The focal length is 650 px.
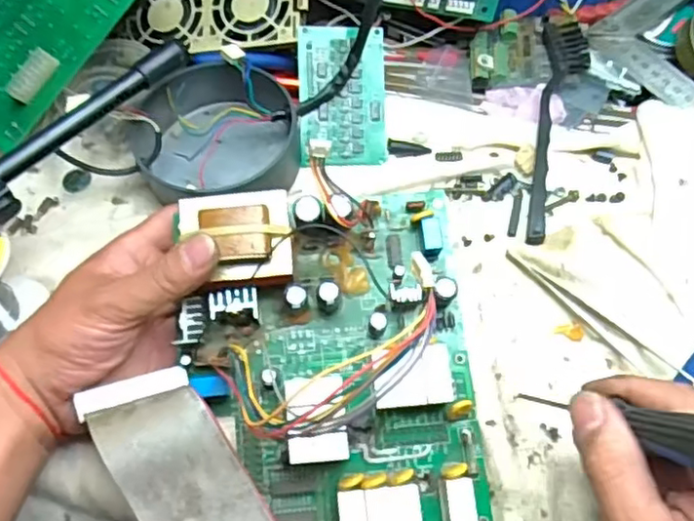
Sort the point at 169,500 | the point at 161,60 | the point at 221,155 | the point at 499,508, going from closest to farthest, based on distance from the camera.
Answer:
the point at 169,500
the point at 499,508
the point at 161,60
the point at 221,155

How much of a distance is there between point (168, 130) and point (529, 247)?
0.856ft

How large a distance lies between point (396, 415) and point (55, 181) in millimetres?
285

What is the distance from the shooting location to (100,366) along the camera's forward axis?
1.077 ft

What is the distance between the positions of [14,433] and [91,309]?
69 millimetres

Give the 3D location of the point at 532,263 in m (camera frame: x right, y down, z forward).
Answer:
(0.115, 0.002, 0.400)

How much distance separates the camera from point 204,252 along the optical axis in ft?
1.041

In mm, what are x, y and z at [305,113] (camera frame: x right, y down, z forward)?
(-28, -100, 443)

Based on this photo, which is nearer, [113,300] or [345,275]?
[113,300]

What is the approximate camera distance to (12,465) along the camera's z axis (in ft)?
1.022

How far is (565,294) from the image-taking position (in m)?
0.386

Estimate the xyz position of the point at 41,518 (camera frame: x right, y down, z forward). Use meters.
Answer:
(-0.171, 0.145, 0.364)

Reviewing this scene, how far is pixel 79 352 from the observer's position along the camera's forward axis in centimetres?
31.8

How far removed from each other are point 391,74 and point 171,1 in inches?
6.64

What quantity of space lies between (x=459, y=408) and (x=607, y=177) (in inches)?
8.20

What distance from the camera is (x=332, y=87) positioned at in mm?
440

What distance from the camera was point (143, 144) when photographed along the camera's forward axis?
1.396 ft

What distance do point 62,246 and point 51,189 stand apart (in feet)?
0.179

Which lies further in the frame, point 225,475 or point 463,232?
point 463,232

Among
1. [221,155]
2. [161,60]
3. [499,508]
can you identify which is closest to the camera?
[499,508]

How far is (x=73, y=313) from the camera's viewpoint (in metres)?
0.318

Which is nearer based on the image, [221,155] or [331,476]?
[331,476]

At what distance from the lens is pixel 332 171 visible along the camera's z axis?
447 mm
